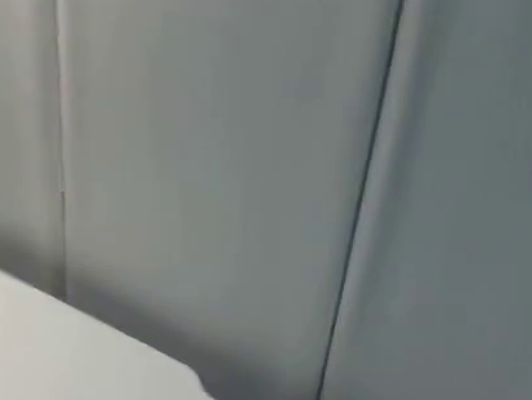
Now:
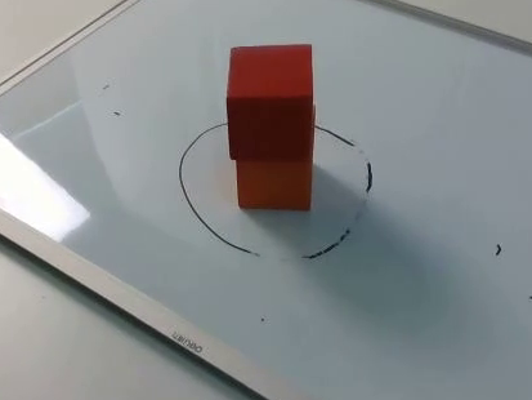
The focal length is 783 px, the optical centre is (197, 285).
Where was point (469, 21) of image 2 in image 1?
out of view
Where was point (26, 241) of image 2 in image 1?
out of view
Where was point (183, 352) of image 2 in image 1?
out of view
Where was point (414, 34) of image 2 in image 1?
out of view
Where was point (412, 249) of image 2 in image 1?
out of view
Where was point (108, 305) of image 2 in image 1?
out of view
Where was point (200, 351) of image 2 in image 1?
out of view
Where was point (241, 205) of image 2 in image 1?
out of view
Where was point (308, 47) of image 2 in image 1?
out of view
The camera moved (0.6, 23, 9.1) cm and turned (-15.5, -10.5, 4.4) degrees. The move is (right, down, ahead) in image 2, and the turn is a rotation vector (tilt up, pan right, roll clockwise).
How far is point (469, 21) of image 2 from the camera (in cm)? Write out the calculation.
Same point in image 1: out of view, so can't triangulate
Depth by eye ≈ 67.0 cm
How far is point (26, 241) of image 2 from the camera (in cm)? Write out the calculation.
Same point in image 1: out of view, so can't triangulate
Depth by eye ≈ 53.4 cm
